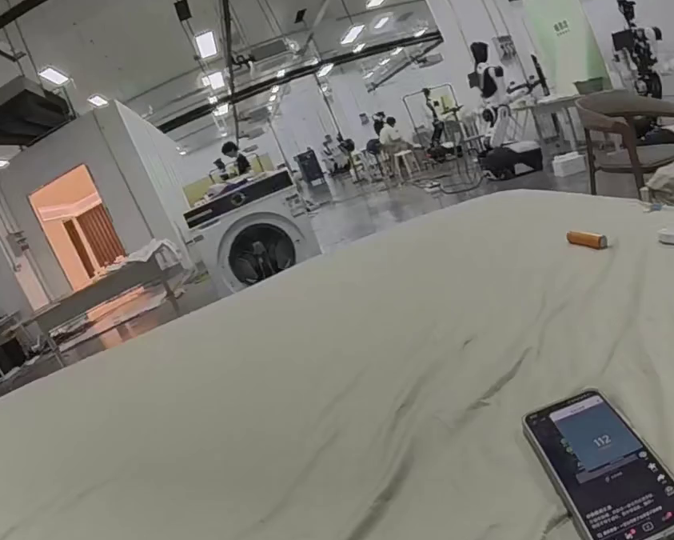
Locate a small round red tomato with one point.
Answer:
not in the image
Locate the phone with one point.
Answer:
(604, 476)
